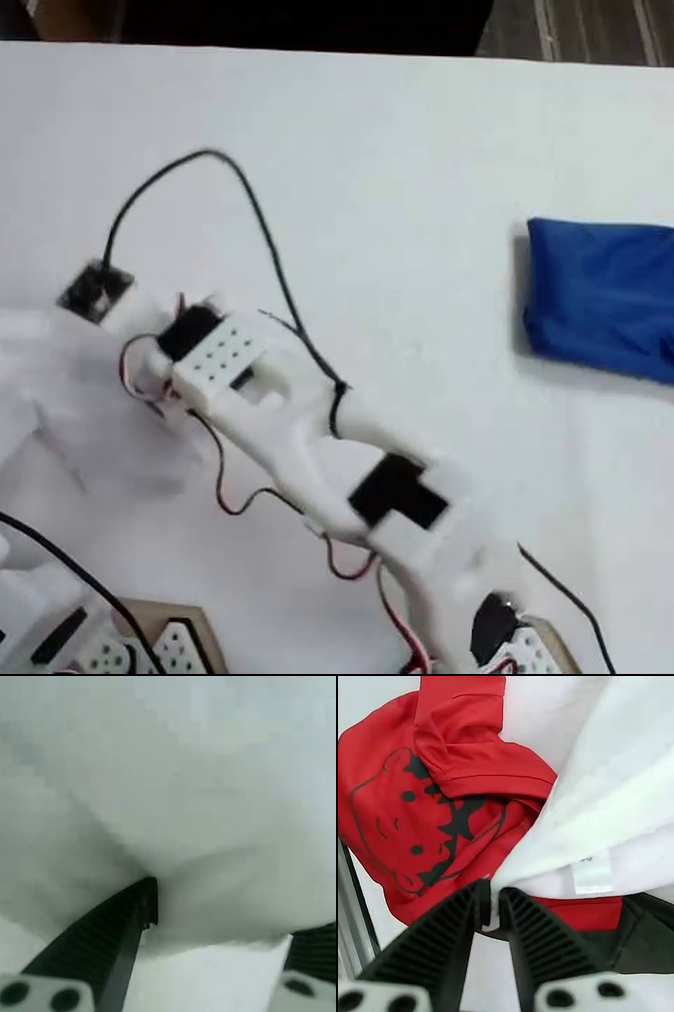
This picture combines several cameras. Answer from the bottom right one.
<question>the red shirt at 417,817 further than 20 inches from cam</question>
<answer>No</answer>
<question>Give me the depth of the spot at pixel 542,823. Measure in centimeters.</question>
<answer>15.5 centimeters, roughly.</answer>
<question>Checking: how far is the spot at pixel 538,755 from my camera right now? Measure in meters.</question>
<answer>Close to 0.265 meters.</answer>
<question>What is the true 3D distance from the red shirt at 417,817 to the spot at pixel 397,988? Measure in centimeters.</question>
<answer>It's about 19.2 centimeters.</answer>
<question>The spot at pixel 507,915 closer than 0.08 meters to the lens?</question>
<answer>No</answer>
